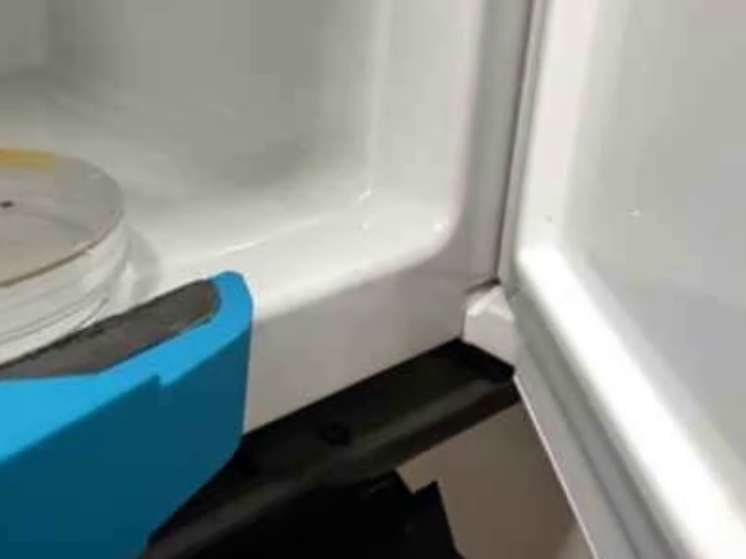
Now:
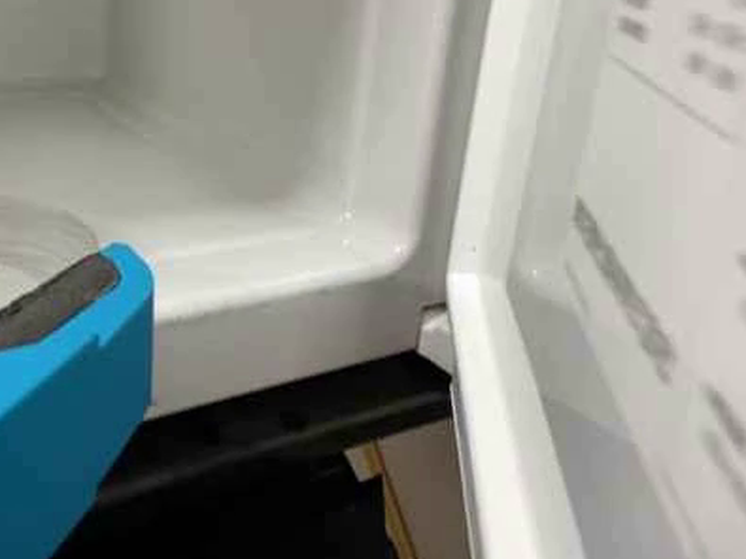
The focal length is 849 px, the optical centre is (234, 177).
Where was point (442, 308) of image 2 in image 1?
[489, 287]
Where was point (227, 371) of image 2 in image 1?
[265, 390]
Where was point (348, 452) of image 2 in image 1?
[405, 463]
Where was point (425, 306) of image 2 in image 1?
[470, 288]
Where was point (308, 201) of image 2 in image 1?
[317, 180]
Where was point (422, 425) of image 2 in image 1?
[482, 424]
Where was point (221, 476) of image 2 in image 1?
[268, 515]
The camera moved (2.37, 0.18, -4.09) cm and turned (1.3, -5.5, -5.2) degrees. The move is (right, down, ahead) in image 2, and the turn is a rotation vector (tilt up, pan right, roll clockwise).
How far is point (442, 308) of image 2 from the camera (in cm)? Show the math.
Match in image 1: (489, 287)
Lens distortion: small
Corrected for the turn = (489, 287) rotated by (-1.3, 5.5, 5.2) degrees = (569, 338)
Disparity in x = 569 - 442 = 127 px
Pixels from centre = 569 - 234 = 335 px
Depth = (focal length * move right - pixels from centre * move ahead) / disparity = (849 * 2.37 - 335 * (-4.09)) / 127 = (2012.13 - (-1370.15)) / 127 = 3382.28 / 127 = 26.6 cm
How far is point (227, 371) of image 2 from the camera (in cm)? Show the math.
Match in image 1: (265, 390)
Lens distortion: small
Corrected for the turn = (265, 390) rotated by (-1.3, 5.5, 5.2) degrees = (327, 418)
Disparity in x = 327 - 227 = 100 px
Pixels from centre = 327 - 234 = 93 px
Depth = (focal length * move right - pixels from centre * move ahead) / disparity = (849 * 2.37 - 93 * (-4.09)) / 100 = (2012.13 - (-380.37)) / 100 = 2392.5 / 100 = 23.9 cm
